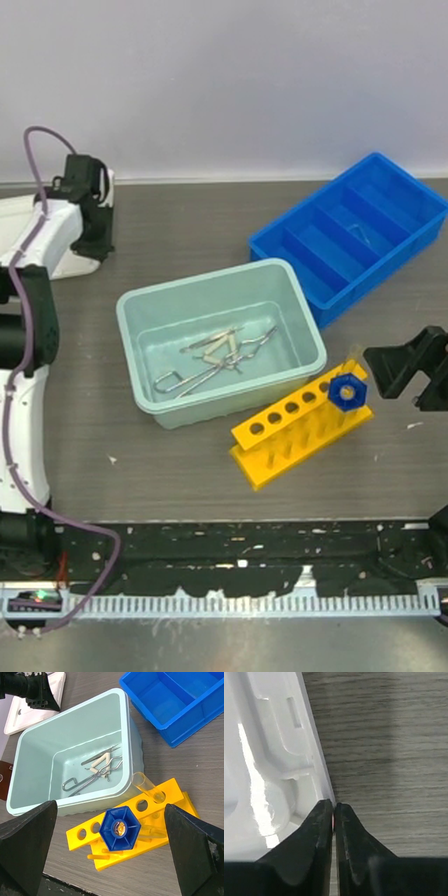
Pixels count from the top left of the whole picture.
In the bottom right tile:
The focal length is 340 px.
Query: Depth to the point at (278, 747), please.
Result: approximately 14.8 cm
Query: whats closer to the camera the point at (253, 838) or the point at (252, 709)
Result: the point at (252, 709)
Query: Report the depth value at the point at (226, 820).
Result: approximately 16.0 cm
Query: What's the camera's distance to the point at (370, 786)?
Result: approximately 15.6 cm
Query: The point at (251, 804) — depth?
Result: approximately 15.6 cm
